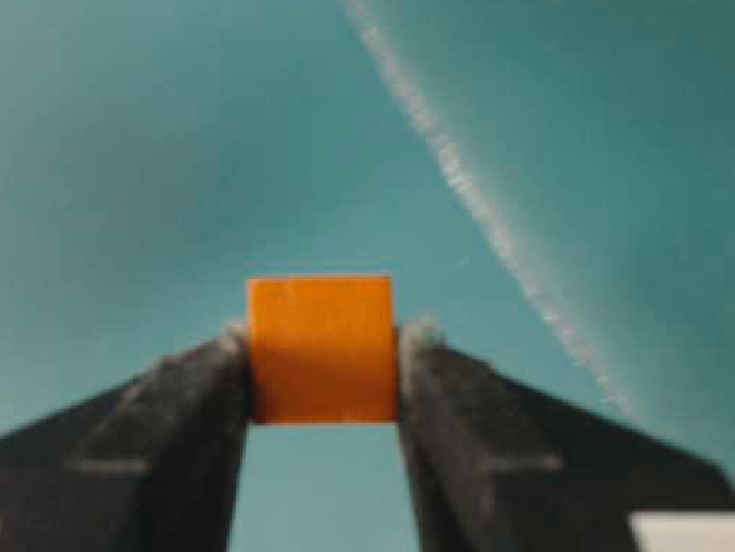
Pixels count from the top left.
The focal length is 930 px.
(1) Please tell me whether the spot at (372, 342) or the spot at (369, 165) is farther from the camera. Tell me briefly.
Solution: The spot at (369, 165), by depth.
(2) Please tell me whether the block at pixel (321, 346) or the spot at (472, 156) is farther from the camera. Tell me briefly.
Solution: The spot at (472, 156), by depth.
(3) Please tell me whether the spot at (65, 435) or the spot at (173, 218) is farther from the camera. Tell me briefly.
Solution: The spot at (173, 218), by depth.
